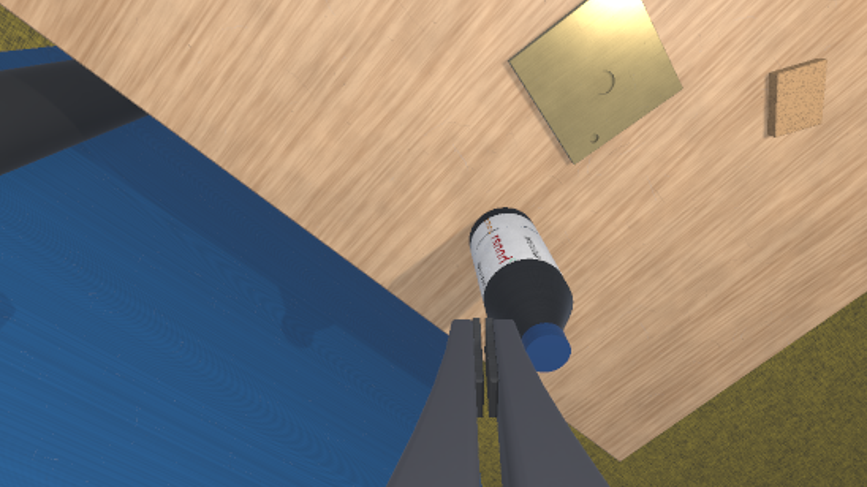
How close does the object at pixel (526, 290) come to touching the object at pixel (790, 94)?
22.1 centimetres
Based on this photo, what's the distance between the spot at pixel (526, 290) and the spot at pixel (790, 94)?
29.2 centimetres
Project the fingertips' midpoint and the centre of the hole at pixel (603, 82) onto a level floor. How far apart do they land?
13.9 centimetres
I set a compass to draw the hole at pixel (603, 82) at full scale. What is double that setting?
1.9 centimetres
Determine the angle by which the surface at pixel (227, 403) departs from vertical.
0 degrees
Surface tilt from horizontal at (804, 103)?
0 degrees
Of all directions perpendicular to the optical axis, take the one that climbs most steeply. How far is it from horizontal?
25 degrees
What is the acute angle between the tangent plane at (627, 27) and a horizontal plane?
0 degrees
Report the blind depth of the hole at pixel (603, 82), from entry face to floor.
0.3 centimetres
